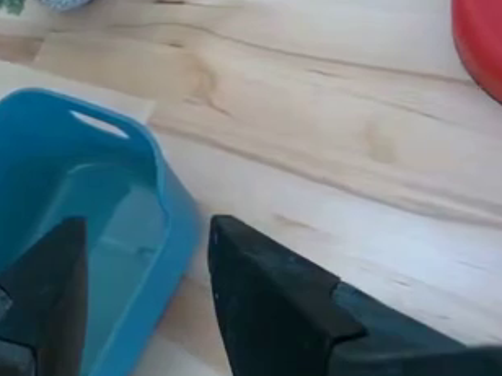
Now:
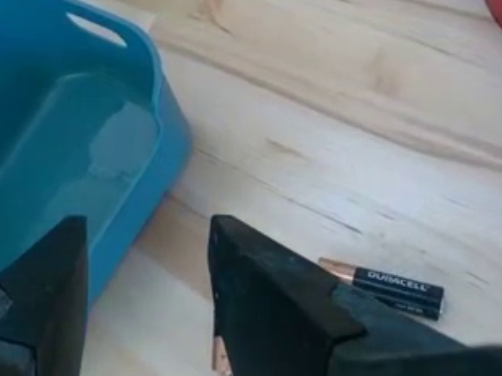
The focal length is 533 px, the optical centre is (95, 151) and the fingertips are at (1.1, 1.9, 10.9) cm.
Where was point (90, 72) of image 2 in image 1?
[96, 162]
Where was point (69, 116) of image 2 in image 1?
[80, 204]
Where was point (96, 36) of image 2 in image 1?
[99, 130]
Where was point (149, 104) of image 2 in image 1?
[154, 190]
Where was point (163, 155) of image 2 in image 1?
[175, 238]
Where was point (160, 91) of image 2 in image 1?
[164, 177]
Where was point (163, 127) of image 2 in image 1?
[171, 212]
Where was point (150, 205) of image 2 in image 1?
[167, 289]
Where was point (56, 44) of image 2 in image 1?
[62, 139]
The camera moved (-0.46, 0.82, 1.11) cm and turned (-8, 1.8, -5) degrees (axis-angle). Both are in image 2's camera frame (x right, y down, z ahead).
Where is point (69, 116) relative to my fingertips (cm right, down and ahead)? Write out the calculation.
In image 1: (80, 204)
Lens distortion: small, but there's too little parallax to triangulate reliably
Depth by eye ≈ 35.2 cm
Right of the camera = (x - centre x) * depth / focal length = (69 - 95) * 35.2 / 533 = -1.7 cm
Down from the camera = (y - centre y) * depth / focal length = (116 - 151) * 35.2 / 533 = -2.3 cm
Offset = (right, down, depth) - fingertips = (-1.7, -2.3, 35.2) - (1.1, 1.9, 10.9) = (-2.8, -4.2, 24.3) cm
If I closed now, would that point be between the fingertips? no
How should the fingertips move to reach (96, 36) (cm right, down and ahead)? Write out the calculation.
In image 1: (99, 130)
Lens distortion: small
With the camera's turn undone = (99, 130) rotated by (8, -1.8, 5) degrees = (87, 54)
Parallax in y = 54 - 36 = 18 px
Pixels from centre = 54 - 151 = -97 px
Depth = (focal length * move down - pixels from centre * move ahead) / parallax = (533 * 0.82 - (-97) * 1.11) / 18 = (437.06 - (-107.67)) / 18 = 544.73 / 18 = 30.3 cm
Right of the camera = (x - centre x) * depth / focal length = (96 - 95) * 30.3 / 533 = 0.1 cm
Down from the camera = (y - centre y) * depth / focal length = (36 - 151) * 30.3 / 533 = -6.5 cm
Offset = (right, down, depth) - fingertips = (0.1, -6.5, 30.3) - (1.1, 1.9, 10.9) = (-1.0, -8.4, 19.4) cm
If I closed now, would that point be between the fingertips? no
